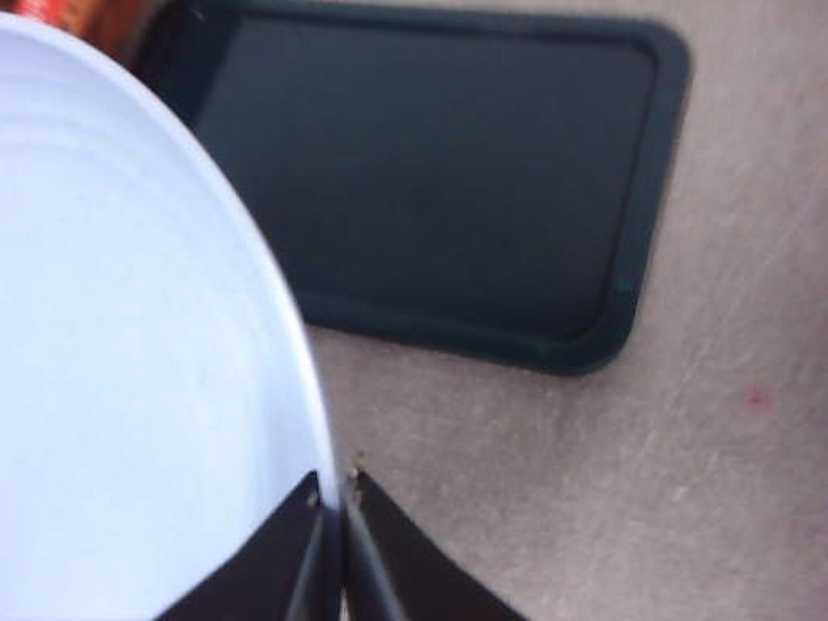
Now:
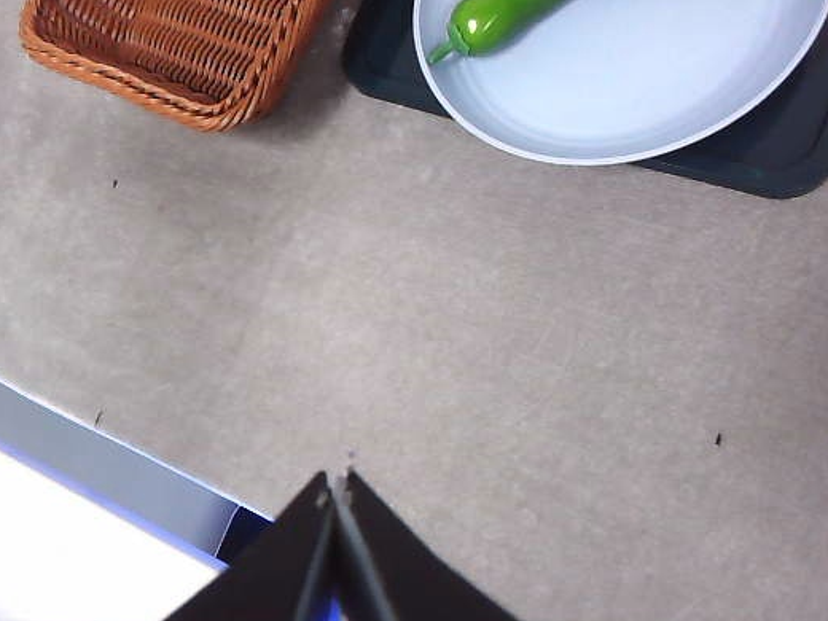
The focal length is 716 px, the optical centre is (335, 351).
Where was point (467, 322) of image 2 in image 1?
hidden
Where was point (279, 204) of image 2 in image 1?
hidden
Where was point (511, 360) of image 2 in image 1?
hidden
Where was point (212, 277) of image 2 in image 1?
out of view
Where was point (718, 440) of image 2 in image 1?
out of view
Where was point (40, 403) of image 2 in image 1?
out of view
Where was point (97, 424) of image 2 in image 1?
out of view
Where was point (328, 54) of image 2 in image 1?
hidden
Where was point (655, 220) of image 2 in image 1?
[445, 404]
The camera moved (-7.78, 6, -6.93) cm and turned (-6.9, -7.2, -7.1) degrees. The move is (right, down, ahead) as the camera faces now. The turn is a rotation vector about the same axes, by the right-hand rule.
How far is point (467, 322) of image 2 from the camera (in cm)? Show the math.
In image 1: hidden, so can't triangulate
Estimated depth ≈ 38.3 cm
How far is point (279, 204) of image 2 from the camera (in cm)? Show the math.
In image 1: hidden, so can't triangulate
Estimated depth ≈ 43.6 cm
